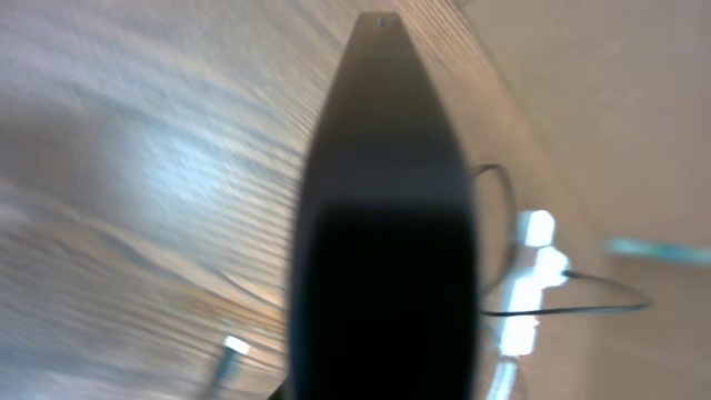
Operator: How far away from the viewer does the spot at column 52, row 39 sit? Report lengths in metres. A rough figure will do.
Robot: 0.19 meters, roughly.
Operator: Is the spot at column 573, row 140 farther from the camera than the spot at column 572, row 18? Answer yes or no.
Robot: yes
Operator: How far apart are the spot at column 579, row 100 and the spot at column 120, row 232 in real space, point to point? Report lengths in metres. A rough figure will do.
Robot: approx 0.54 meters
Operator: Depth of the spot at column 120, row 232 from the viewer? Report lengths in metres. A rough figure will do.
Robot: Close to 0.21 meters.
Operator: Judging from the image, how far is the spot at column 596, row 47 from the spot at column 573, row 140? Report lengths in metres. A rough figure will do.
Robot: That's roughly 0.19 meters.
